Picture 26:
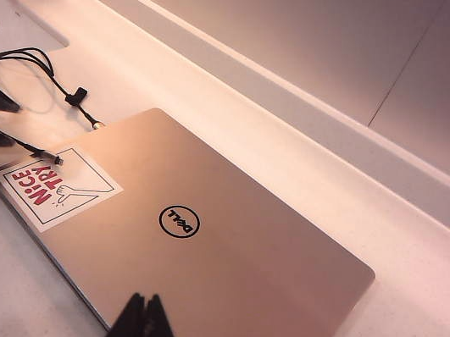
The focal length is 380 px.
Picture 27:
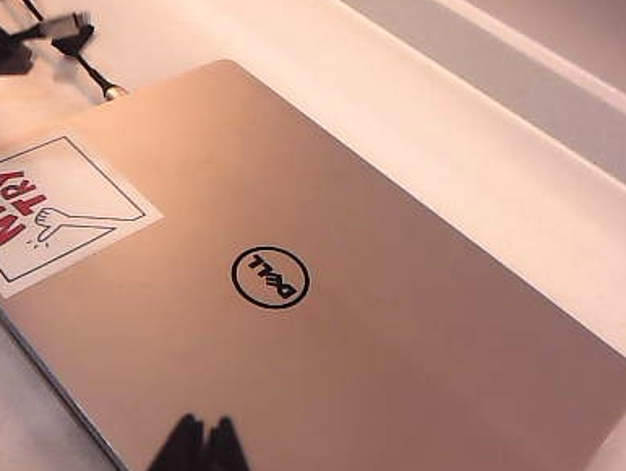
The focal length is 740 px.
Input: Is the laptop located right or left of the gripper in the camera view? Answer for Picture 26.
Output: Left
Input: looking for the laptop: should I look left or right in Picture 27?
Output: Left
